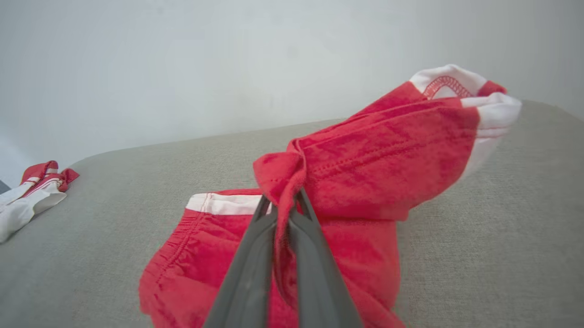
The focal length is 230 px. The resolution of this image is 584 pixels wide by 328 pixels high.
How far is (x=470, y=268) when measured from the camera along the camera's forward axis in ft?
0.536

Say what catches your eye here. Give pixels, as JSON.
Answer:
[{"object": "garment", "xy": [361, 168]}]

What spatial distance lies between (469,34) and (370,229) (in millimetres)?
494

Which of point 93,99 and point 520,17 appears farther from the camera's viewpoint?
point 93,99

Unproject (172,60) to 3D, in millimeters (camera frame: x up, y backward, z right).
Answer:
(296, -538, -293)

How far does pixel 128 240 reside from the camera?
0.867 ft

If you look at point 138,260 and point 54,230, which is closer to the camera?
point 138,260

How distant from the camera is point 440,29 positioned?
41.5cm

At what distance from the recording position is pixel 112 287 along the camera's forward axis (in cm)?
22.2

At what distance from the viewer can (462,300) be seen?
5.90 inches

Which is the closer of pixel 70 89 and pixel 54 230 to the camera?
pixel 54 230

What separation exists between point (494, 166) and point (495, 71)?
352mm

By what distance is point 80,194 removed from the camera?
1.263ft

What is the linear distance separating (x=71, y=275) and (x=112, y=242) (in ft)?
0.173

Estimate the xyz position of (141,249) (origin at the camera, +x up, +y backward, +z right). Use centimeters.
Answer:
(-7.7, -24.9, -17.1)

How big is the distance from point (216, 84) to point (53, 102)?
0.589 m

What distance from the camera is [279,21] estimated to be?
0.454m

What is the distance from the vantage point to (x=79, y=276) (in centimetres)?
24.3
